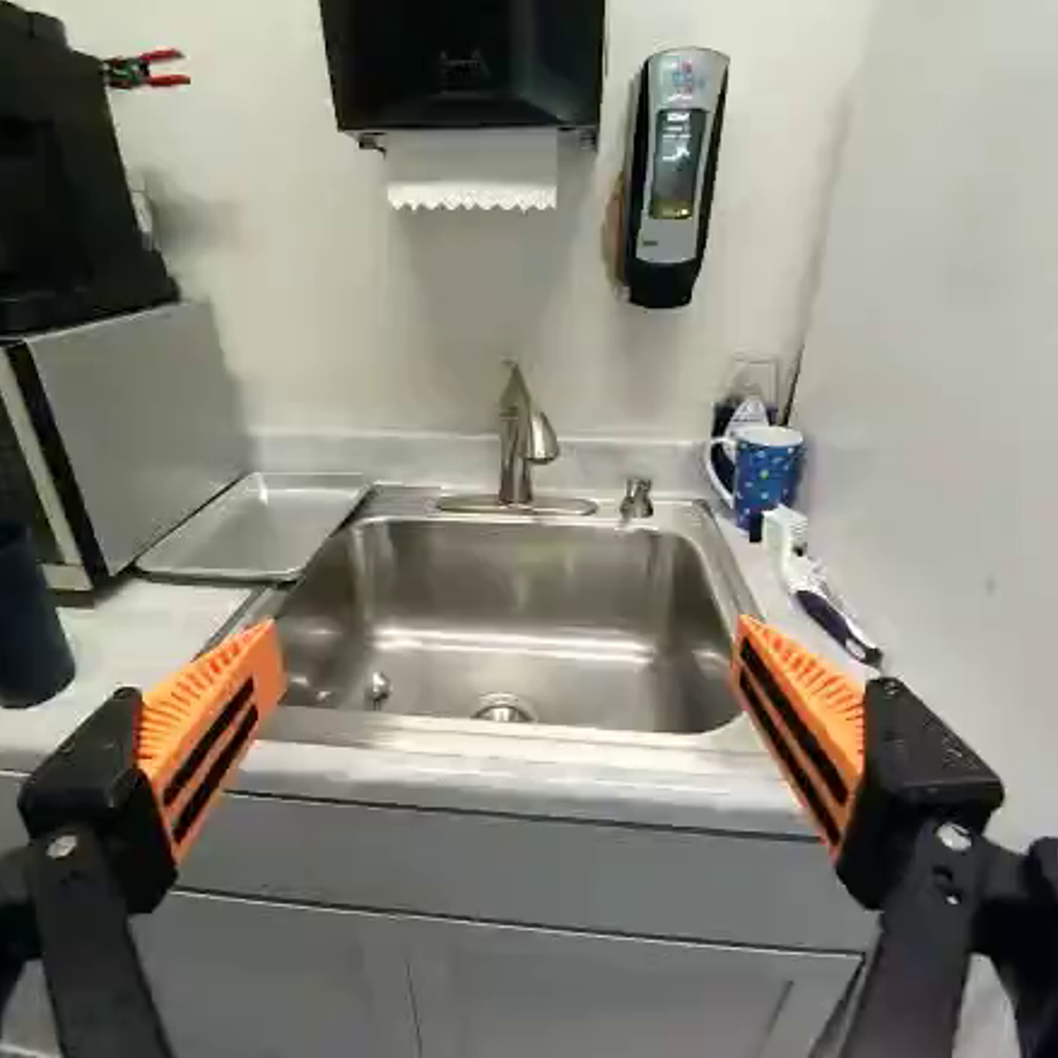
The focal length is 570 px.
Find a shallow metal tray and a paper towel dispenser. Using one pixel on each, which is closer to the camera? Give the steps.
Shallow metal tray: pixel (259, 529), depth ≈ 88.7 cm
Paper towel dispenser: pixel (461, 22), depth ≈ 57.1 cm
Comparison: 57.1 < 88.7
Closer to the camera: paper towel dispenser
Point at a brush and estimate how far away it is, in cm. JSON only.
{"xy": [823, 596], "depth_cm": 66.0}
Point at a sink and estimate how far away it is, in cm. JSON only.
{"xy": [504, 613], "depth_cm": 94.0}
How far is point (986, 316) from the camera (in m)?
0.451
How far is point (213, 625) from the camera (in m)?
0.668
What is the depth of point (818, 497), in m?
0.749
